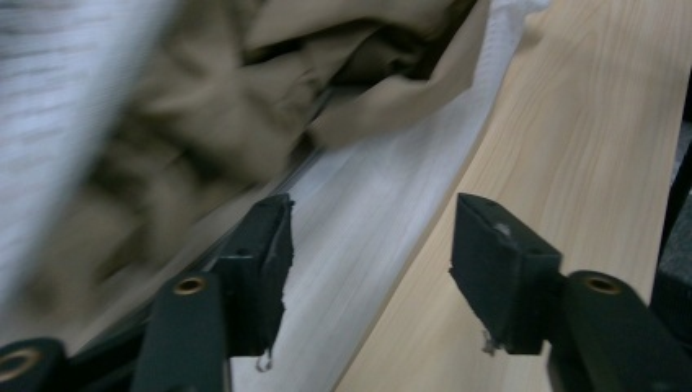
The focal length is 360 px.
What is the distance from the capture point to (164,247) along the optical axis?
0.14 meters

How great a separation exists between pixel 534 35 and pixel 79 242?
290mm

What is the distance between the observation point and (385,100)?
0.17 m

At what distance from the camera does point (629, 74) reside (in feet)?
0.76

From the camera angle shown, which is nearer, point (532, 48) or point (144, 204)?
point (144, 204)

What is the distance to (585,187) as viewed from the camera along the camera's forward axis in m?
0.18

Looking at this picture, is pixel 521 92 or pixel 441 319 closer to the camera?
pixel 441 319

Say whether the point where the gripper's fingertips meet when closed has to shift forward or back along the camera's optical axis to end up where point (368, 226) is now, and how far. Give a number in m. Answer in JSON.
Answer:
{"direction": "forward", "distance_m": 0.054}

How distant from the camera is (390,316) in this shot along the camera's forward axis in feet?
0.48

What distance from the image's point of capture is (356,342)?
0.14 metres

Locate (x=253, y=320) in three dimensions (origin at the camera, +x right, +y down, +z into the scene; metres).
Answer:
(-0.018, 0.025, 0.071)

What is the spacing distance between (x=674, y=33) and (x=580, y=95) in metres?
0.11

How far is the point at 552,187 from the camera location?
0.602ft

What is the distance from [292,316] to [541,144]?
0.16m

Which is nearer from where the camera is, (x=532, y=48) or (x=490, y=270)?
(x=490, y=270)

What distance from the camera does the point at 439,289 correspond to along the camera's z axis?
15.4 centimetres

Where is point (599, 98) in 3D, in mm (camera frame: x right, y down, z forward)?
(158, -61, 219)

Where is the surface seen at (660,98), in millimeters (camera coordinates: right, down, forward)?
(196, -61, 220)

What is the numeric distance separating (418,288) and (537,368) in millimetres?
55

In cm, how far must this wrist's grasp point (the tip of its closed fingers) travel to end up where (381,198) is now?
6.3

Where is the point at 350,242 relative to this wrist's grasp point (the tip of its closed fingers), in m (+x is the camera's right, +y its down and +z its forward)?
(-0.008, 0.014, 0.049)

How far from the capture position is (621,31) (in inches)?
10.00

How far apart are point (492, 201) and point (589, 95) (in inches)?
7.23

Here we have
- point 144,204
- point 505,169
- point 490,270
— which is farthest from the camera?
point 505,169

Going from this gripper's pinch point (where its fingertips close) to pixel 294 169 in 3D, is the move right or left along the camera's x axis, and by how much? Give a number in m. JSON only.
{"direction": "left", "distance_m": 0.036}

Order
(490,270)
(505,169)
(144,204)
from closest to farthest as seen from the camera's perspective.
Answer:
(490,270), (144,204), (505,169)

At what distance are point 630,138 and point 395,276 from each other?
16.5 cm
